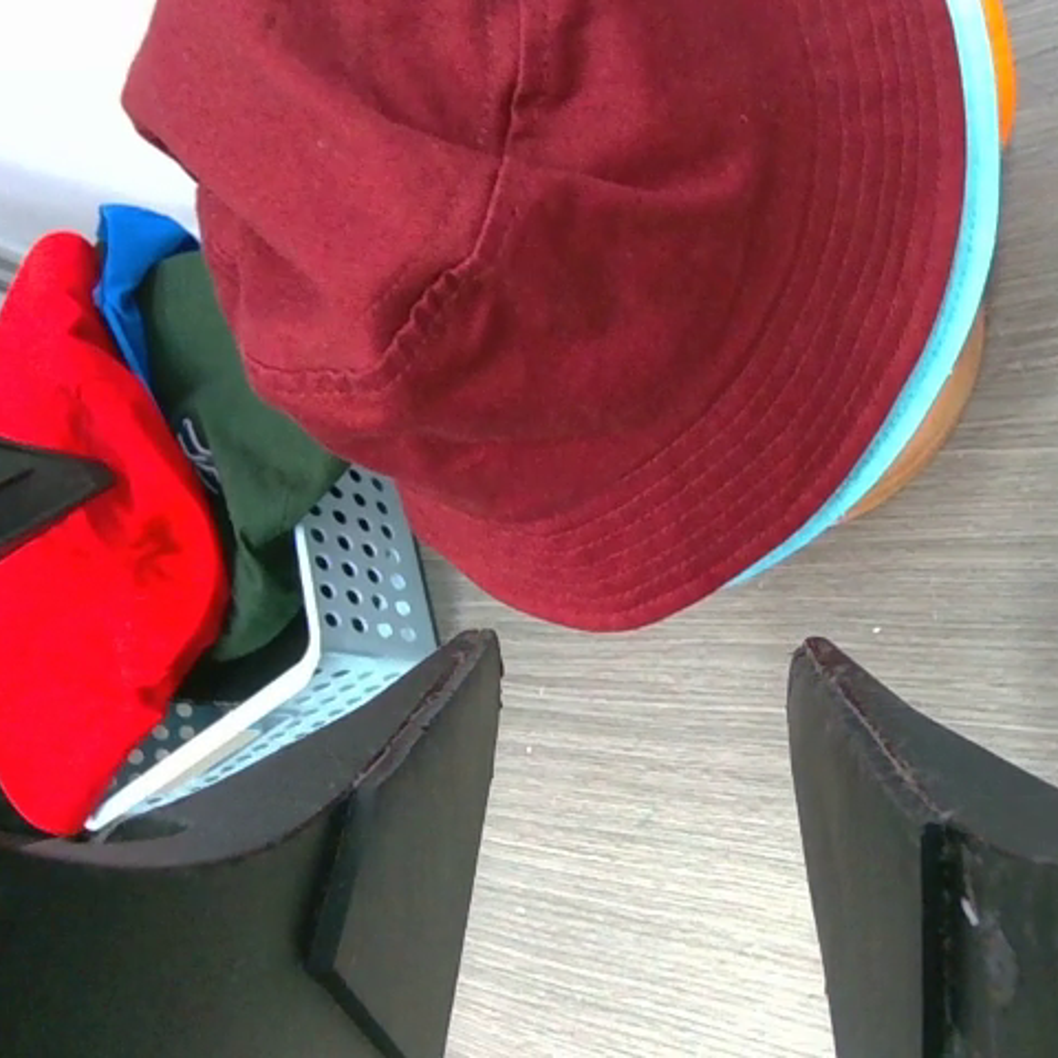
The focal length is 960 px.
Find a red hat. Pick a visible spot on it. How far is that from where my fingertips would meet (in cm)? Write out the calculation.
Where the fingertips would meet: at (637, 656), depth ≈ 14.9 cm
Red hat: at (580, 214), depth ≈ 18.9 cm
Forward = object depth − fingertip depth = 18.9 − 14.9 = 4.0 cm
Right of the fingertips ≈ -1.2 cm
Down from the fingertips ≈ -8.3 cm
Distance = √(forward² + right² + down²) = √(4.0² + (-1.2)² + (-8.3)²) = 9.3 cm
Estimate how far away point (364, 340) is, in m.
0.188
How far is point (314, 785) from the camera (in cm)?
8.5
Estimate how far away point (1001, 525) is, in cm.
33.7
